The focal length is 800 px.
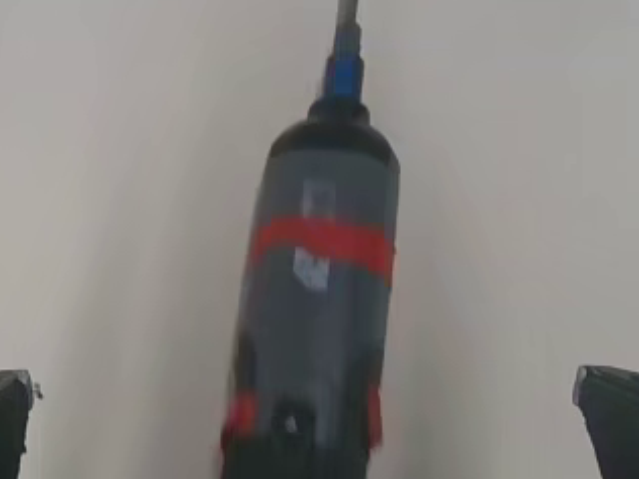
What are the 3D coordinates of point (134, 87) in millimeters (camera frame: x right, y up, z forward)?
(-53, 42, 225)

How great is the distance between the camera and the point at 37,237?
8.11 inches

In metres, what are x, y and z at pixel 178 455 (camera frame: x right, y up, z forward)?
(-0.032, -0.050, 0.177)

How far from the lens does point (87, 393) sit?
0.185 m

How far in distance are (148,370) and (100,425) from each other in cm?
1.7

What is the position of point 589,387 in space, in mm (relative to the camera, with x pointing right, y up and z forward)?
(34, -19, 105)

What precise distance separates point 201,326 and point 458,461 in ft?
0.221

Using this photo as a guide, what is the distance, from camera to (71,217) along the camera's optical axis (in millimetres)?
208

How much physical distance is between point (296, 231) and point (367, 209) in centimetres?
1.5

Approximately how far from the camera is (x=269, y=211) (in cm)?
16.9

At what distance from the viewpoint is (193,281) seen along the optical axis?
19.7 centimetres

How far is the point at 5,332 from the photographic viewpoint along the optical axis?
194 mm

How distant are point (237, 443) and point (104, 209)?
89mm

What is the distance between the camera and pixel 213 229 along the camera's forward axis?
203 mm

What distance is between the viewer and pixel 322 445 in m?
0.141

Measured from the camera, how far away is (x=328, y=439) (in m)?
0.142

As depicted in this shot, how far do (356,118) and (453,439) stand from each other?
76 millimetres
